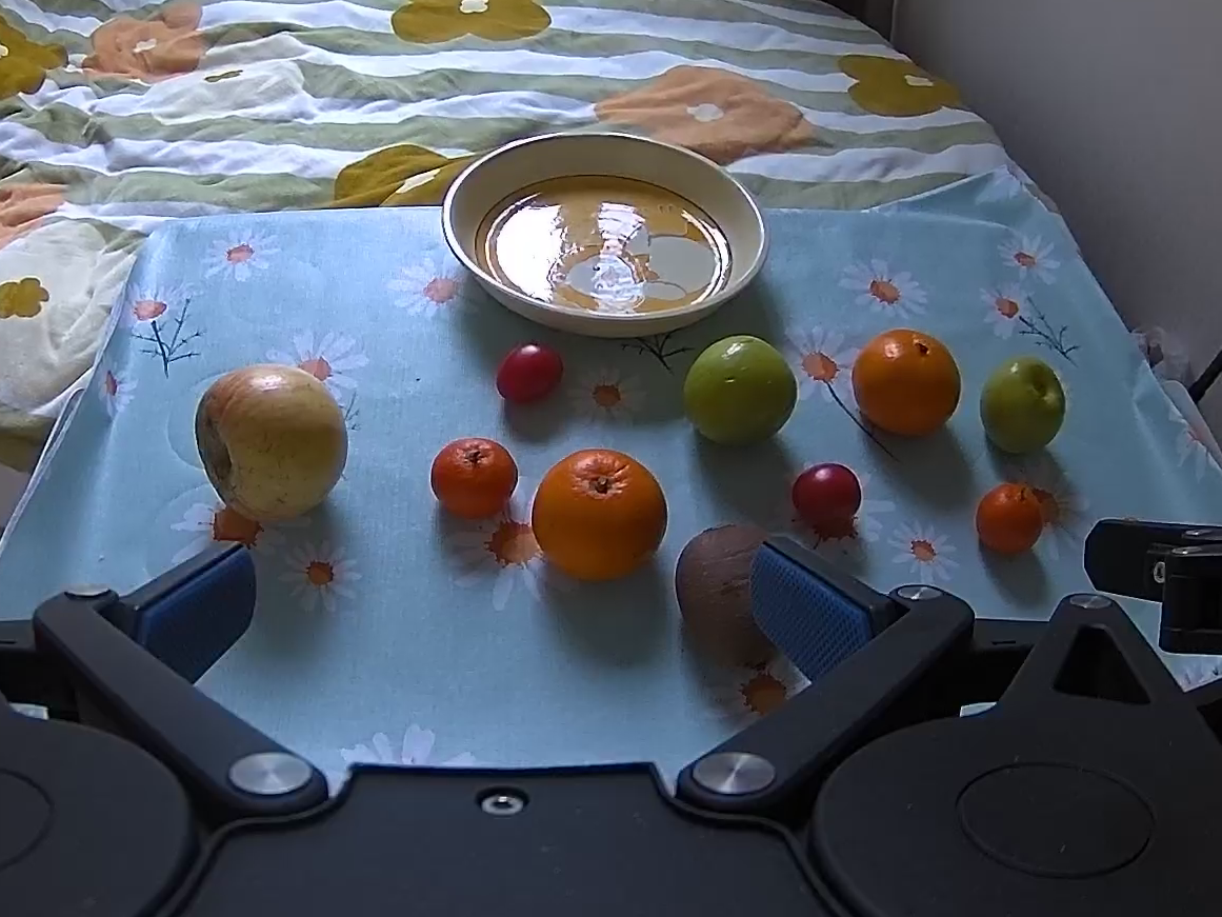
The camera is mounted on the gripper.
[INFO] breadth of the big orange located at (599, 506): 5.4 centimetres.
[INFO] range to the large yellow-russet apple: 31.8 centimetres.
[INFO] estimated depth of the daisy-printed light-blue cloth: 31.5 centimetres.
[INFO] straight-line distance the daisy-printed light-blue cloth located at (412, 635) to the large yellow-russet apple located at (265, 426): 10.7 centimetres.
